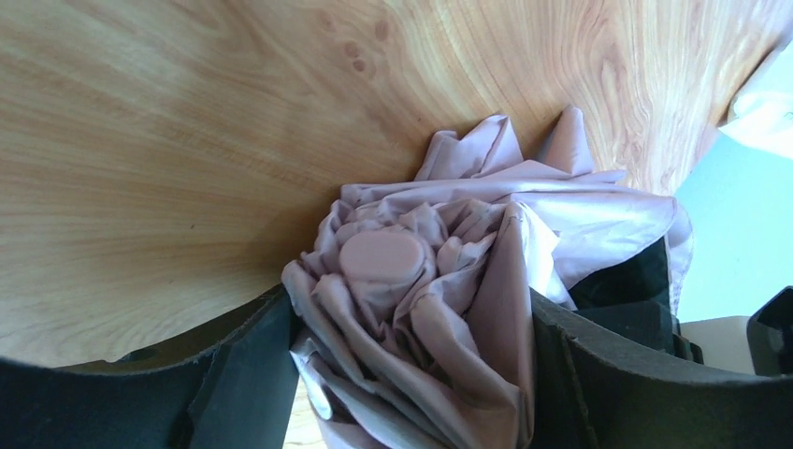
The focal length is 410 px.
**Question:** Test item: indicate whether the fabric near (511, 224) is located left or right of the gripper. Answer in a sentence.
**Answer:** Pretty sure it's right.

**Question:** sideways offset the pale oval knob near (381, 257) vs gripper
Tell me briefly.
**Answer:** Estimate: 5 millimetres left.

